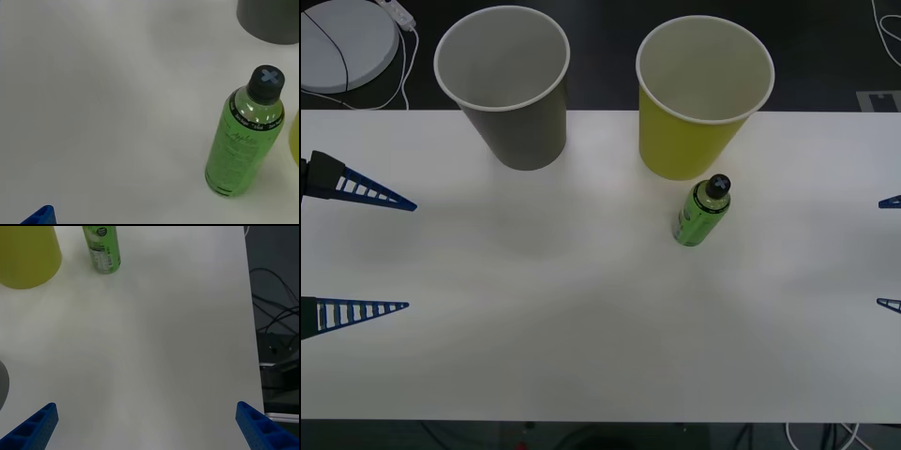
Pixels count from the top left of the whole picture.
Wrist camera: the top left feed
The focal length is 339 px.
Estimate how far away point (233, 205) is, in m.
0.44
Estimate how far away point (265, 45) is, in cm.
63.9
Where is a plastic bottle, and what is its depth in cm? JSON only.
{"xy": [245, 137], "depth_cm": 33.3}
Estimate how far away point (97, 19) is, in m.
0.64
